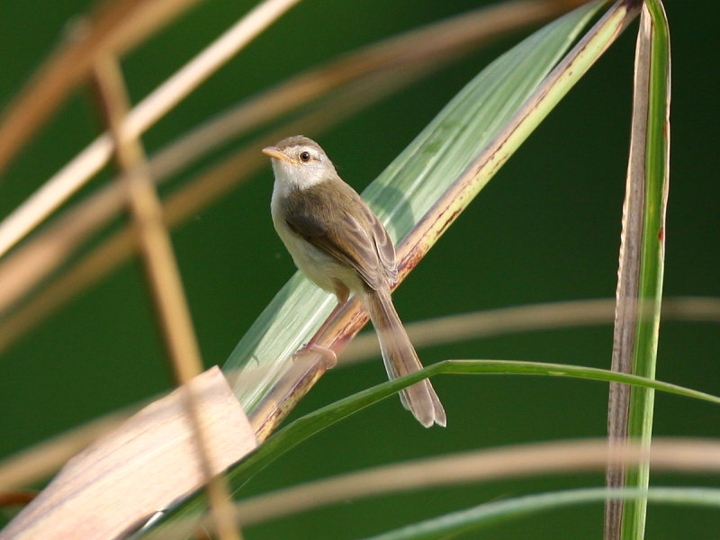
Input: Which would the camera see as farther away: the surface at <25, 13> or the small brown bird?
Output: The surface at <25, 13>
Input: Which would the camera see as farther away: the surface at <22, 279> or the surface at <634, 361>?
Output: The surface at <634, 361>
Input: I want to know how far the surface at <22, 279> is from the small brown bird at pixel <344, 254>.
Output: 27.7 cm
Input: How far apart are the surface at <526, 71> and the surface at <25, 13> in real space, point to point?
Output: 35.9 cm
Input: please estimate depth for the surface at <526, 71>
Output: 37.3 cm
